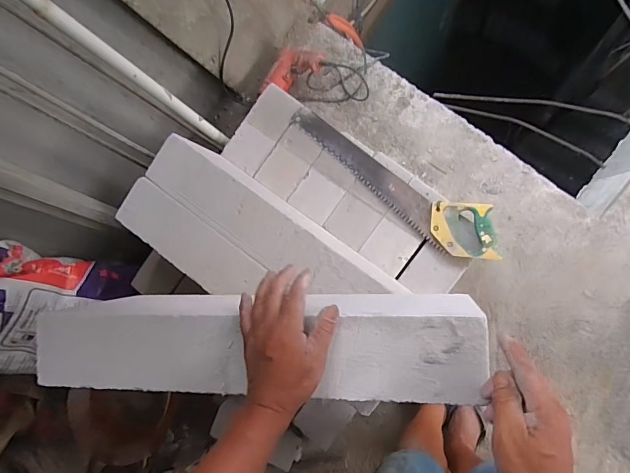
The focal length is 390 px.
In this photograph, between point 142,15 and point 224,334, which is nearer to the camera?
point 224,334

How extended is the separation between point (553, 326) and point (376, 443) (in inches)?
21.69

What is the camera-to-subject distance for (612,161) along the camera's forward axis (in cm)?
111.1

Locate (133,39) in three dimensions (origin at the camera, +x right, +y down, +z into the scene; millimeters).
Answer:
(-370, -404, 843)

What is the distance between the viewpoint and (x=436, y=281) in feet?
2.71

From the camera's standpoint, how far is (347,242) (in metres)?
0.88

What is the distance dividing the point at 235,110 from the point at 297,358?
918 millimetres

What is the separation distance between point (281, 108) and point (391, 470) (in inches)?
29.69

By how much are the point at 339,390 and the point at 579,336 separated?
0.77 metres

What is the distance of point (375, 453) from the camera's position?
104.4 centimetres

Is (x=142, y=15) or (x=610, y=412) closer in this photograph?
(x=142, y=15)

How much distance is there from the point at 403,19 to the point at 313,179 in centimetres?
166.6

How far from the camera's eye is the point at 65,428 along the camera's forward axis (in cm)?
110.4

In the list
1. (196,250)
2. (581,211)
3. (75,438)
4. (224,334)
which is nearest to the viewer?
(224,334)

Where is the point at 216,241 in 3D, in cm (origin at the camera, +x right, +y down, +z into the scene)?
(-17.6, 0.9, 73.1)

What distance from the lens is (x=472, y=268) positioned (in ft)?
3.29

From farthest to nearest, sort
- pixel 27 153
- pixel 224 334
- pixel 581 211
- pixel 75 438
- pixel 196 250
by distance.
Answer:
pixel 75 438, pixel 581 211, pixel 27 153, pixel 196 250, pixel 224 334

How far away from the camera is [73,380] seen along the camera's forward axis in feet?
1.83

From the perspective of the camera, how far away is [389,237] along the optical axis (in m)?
0.84

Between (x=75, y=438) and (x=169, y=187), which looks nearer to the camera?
(x=169, y=187)

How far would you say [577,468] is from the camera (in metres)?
0.88

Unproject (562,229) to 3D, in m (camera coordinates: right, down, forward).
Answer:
(0.613, -0.017, 0.930)

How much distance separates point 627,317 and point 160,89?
3.758 feet
